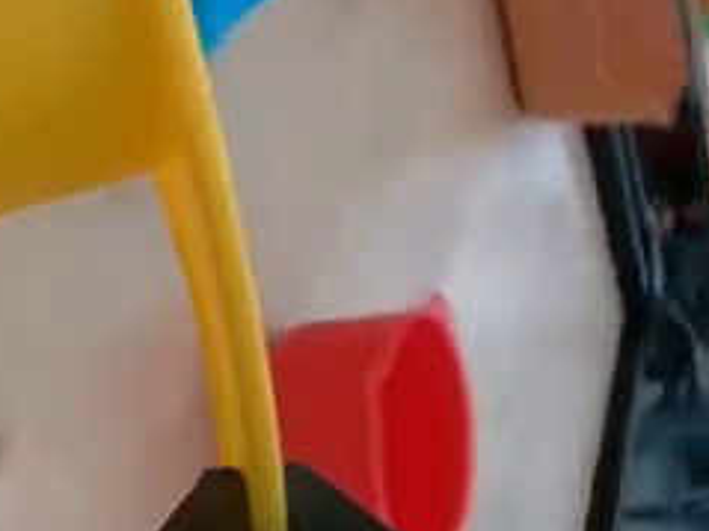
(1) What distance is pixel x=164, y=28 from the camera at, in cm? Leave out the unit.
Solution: 7.8
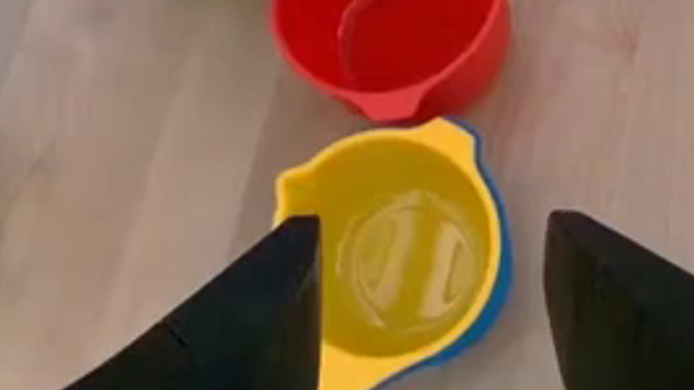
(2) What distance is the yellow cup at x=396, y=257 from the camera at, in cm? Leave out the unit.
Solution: 31.3
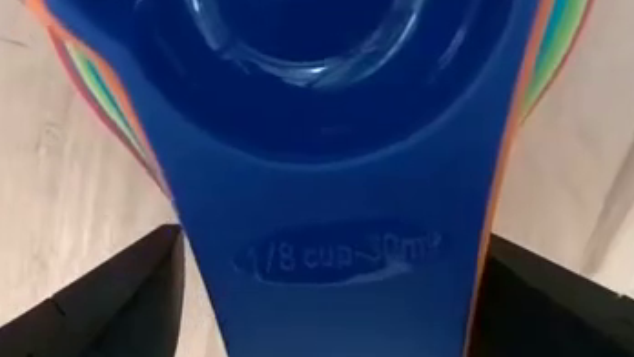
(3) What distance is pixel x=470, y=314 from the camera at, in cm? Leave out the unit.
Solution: 8.8
